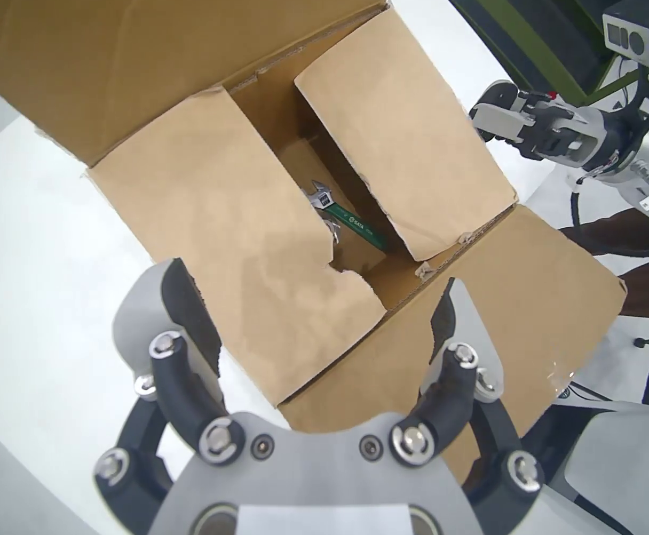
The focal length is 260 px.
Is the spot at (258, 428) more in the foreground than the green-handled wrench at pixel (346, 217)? yes
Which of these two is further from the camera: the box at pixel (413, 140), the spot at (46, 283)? In this photo, of the box at pixel (413, 140) and the spot at (46, 283), the more distant one is the spot at (46, 283).
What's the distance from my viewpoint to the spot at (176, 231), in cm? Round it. Along the camera's viewing axis, the spot at (176, 231) is 19 centimeters out.
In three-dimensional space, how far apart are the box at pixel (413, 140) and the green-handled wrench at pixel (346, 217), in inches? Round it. The box at pixel (413, 140) and the green-handled wrench at pixel (346, 217) are 6 inches apart.
